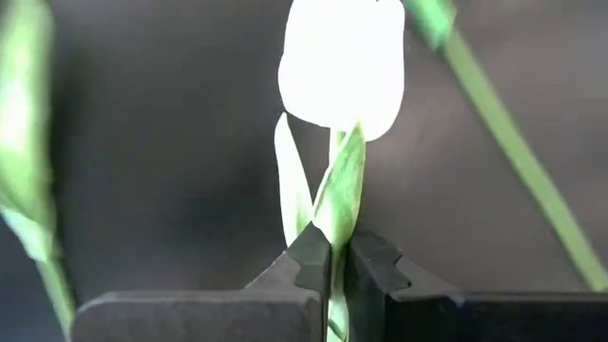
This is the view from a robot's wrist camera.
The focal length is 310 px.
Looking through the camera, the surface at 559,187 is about 20 centimetres away.
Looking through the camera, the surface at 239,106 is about 17 centimetres away.
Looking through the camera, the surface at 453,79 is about 19 centimetres away.
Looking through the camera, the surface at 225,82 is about 17 centimetres away.
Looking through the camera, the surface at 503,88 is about 19 centimetres away.
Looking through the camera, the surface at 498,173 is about 19 centimetres away.
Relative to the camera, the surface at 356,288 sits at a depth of 8 centimetres.
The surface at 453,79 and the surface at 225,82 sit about 14 centimetres from each other.
